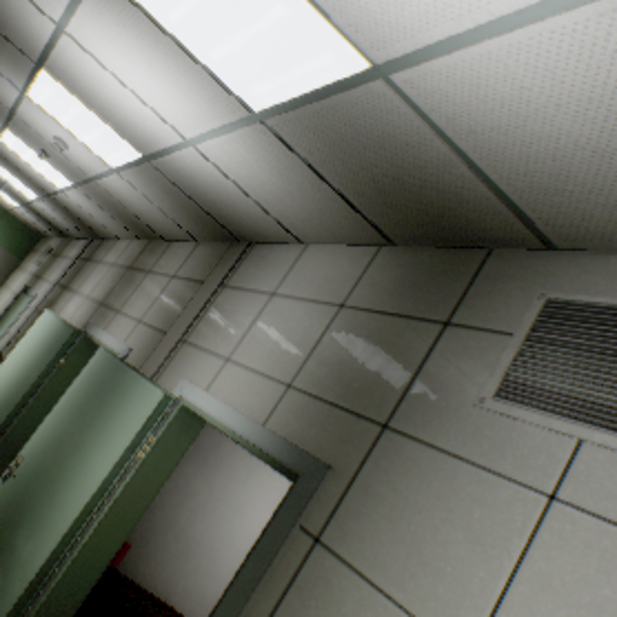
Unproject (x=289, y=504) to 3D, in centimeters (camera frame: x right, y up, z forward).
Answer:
(-10, -75, 302)

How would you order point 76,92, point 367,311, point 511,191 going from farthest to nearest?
1. point 76,92
2. point 367,311
3. point 511,191

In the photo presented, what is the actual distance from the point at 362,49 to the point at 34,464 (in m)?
4.02

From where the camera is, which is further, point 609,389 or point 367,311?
point 367,311

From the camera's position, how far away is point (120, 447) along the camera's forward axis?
441 cm

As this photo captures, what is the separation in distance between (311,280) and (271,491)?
2109 mm

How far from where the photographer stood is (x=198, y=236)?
6118 millimetres

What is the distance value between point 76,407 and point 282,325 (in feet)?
6.59

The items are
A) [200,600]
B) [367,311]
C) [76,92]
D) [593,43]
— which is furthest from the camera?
[200,600]

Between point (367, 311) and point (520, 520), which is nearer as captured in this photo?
point (520, 520)

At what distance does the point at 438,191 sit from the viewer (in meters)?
2.92

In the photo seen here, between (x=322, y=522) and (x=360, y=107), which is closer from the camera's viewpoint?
(x=360, y=107)

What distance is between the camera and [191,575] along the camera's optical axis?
17.7ft

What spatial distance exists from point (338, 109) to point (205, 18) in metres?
0.66

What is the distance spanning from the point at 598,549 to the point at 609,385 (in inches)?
19.0

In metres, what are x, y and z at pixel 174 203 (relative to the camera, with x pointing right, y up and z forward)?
(-1.10, 0.87, 5.62)

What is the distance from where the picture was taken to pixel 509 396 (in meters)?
2.56

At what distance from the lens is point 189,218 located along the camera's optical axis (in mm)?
5755

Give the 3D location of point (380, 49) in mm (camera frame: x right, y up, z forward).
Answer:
(232, 851, 2263)

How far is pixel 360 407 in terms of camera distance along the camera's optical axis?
10.3ft

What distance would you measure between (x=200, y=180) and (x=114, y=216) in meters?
3.44

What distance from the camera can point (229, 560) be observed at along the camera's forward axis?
5526mm

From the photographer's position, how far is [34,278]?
12519 millimetres
